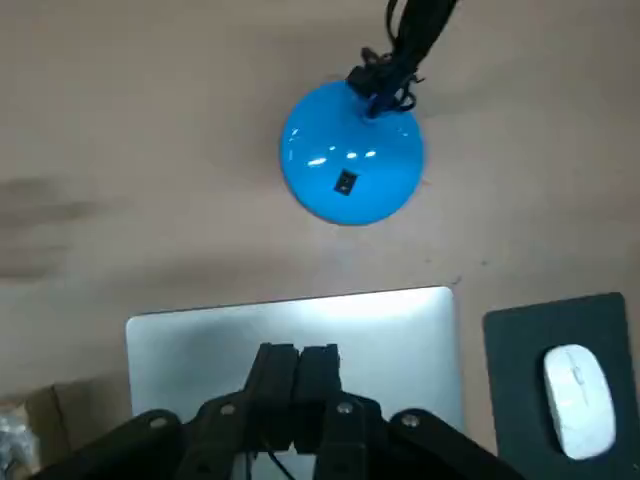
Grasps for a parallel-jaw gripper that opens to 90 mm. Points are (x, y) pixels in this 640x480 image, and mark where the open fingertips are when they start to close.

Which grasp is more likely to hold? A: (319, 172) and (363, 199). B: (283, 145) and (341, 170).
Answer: A

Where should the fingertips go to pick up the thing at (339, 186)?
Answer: [[324, 177], [360, 193]]

